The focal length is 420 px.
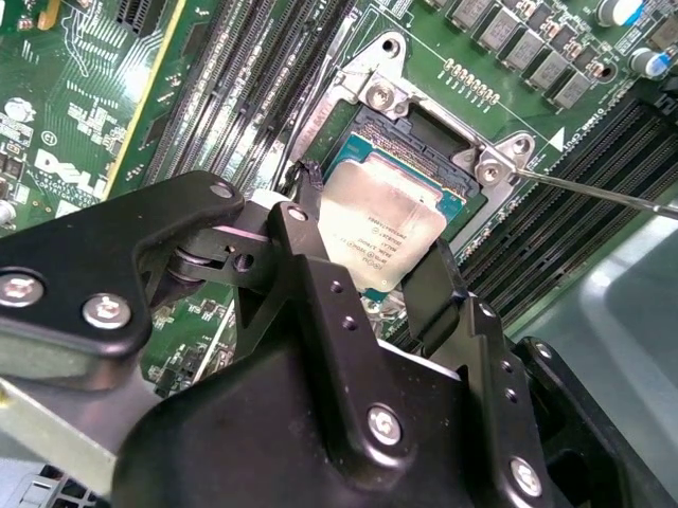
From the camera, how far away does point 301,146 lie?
14.5 centimetres

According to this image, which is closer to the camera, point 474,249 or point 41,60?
point 41,60

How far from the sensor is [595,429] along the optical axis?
3.73 inches

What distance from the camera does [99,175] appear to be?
0.500 ft

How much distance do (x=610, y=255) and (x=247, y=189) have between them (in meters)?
0.146

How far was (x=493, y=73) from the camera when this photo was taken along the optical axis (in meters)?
0.133

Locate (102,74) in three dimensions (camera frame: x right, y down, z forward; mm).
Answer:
(-76, -57, 134)

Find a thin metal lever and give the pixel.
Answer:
(593,191)

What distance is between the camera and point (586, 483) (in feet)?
0.294

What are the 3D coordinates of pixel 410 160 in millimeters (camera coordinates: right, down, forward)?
(25, -31, 146)

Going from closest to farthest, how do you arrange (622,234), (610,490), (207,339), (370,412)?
1. (370,412)
2. (610,490)
3. (622,234)
4. (207,339)

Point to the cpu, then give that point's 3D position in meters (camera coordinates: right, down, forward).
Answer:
(384, 224), at (0.016, -0.009, 0.144)

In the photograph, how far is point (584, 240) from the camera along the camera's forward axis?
0.163 metres

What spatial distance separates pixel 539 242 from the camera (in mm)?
164

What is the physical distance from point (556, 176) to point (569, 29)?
0.048 meters

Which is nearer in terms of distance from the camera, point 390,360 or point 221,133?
point 390,360

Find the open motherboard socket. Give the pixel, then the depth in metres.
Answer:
[410,152], 0.144 metres

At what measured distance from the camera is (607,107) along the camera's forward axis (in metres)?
0.138

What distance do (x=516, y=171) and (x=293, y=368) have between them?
0.111 meters

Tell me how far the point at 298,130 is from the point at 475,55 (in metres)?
0.061
